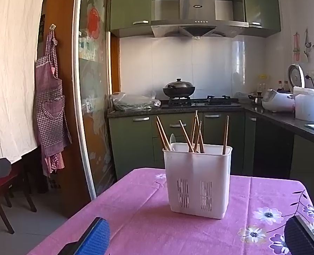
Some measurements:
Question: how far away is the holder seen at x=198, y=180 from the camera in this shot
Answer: 43.3cm

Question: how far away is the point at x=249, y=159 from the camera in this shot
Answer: 180.8cm

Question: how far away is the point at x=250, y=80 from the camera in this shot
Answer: 232.9cm

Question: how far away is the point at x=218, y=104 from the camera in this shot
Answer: 201.7cm

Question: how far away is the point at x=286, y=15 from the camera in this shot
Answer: 172.5cm

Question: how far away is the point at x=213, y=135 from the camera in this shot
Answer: 193.7cm

